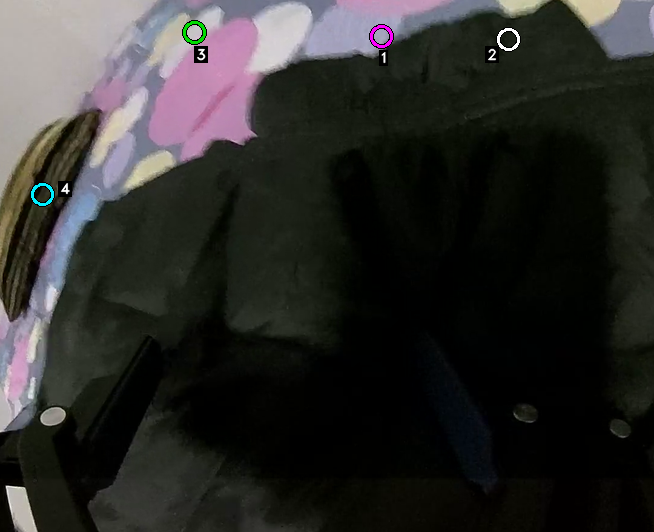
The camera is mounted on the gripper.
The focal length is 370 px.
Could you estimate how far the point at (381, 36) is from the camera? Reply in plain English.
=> The range from the camera to the point at (381, 36) is 222 millimetres.
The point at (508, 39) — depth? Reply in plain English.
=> The point at (508, 39) has a depth from the camera of 160 millimetres.
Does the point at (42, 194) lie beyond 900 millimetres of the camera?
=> No
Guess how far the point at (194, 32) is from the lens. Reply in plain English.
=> The z-distance from the camera to the point at (194, 32) is 401 millimetres.
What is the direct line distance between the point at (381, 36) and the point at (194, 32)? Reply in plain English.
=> The real-world distance between the point at (381, 36) and the point at (194, 32) is approximately 315 millimetres.
